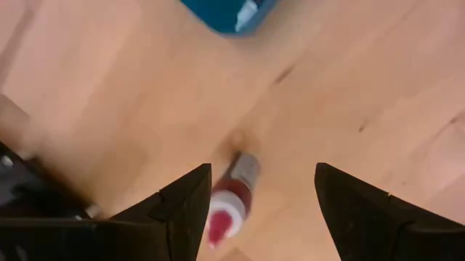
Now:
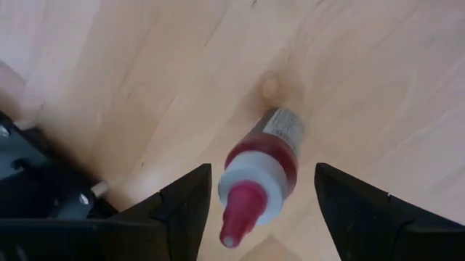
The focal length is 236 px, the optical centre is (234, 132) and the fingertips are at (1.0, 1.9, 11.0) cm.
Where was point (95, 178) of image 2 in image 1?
[89, 202]
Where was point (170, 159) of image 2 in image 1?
[156, 187]
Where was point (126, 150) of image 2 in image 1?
[120, 179]
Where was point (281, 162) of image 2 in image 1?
[241, 198]
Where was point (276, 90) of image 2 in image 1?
[241, 140]
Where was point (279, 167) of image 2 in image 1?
[240, 202]
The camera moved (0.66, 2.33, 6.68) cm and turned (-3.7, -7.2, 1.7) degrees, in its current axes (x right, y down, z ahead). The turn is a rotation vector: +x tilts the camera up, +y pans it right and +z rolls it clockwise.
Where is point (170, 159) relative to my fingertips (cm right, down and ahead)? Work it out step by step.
In image 1: (156, 187)
Lens distortion: small
Corrected for the turn = (156, 187) rotated by (3.7, 7.2, -1.7) degrees = (190, 171)
Shift in x = 190 - 170 = 20 px
Pixels from centre = 190 - 234 = -44 px
Depth = (focal length · move right - pixels from centre · move ahead) / shift = (236 · 0.66 - (-44) · 6.68) / 20 = (155.76 - (-293.92)) / 20 = 449.68 / 20 = 22.5 cm
Right of the camera = (x - centre x) · depth / focal length = (170 - 234) · 22.5 / 236 = -6.1 cm
Down from the camera = (y - centre y) · depth / focal length = (159 - 132) · 22.5 / 236 = 2.6 cm
From the fingertips = (right, down, depth) - fingertips = (-6.1, 2.6, 22.5) - (1.0, 1.9, 11.0) = (-7.1, 0.7, 11.5) cm
Between the fingers? no
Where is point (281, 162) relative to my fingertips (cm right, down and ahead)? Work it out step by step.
In image 1: (241, 198)
Lens distortion: small
Corrected for the turn = (241, 198) rotated by (3.7, 7.2, -1.7) degrees = (272, 182)
Shift in y = 182 - 162 = 20 px
Pixels from centre = 182 - 132 = 50 px
Depth = (focal length · move down - pixels from centre · move ahead) / shift = (236 · 2.33 - 50 · 6.68) / 20 = (549.88 - 334) / 20 = 215.88 / 20 = 10.8 cm
Right of the camera = (x - centre x) · depth / focal length = (281 - 234) · 10.8 / 236 = 2.2 cm
Down from the camera = (y - centre y) · depth / focal length = (162 - 132) · 10.8 / 236 = 1.4 cm
From the fingertips = (right, down, depth) - fingertips = (2.2, 1.4, 10.8) - (1.0, 1.9, 11.0) = (1.2, -0.5, -0.2) cm
Between the fingers? yes
